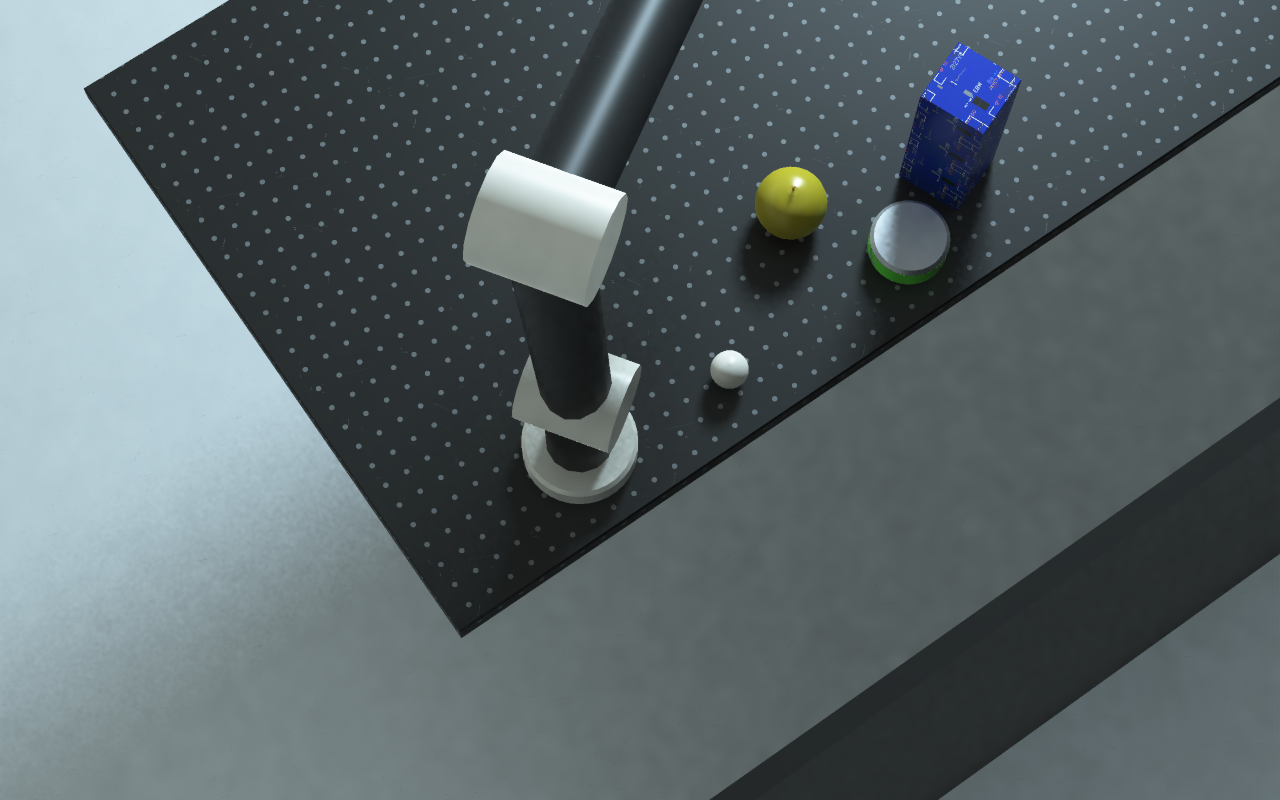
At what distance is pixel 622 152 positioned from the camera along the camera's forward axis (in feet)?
6.330

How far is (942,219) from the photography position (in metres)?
2.625

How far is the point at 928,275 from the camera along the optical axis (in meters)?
2.621

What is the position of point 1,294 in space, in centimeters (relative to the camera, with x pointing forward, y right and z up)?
(362.2, -92.9, 15.4)

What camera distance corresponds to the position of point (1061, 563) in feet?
6.372

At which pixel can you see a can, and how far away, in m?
(908,242), 2.616 m

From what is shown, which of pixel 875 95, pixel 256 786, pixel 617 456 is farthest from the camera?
pixel 256 786

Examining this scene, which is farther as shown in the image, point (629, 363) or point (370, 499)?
point (370, 499)

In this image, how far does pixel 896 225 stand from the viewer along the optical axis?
2.621 metres

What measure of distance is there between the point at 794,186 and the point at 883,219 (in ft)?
0.355

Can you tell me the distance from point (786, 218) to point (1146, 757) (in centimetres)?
120.4

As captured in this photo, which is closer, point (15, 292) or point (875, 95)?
point (875, 95)

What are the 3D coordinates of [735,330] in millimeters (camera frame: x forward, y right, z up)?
(2621, 101, 73)

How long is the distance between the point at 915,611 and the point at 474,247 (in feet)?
5.741

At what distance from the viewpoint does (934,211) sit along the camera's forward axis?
8.618 feet

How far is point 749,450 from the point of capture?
3.557 metres

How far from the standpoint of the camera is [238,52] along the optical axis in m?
2.716

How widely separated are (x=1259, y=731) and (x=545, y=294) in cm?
184.2
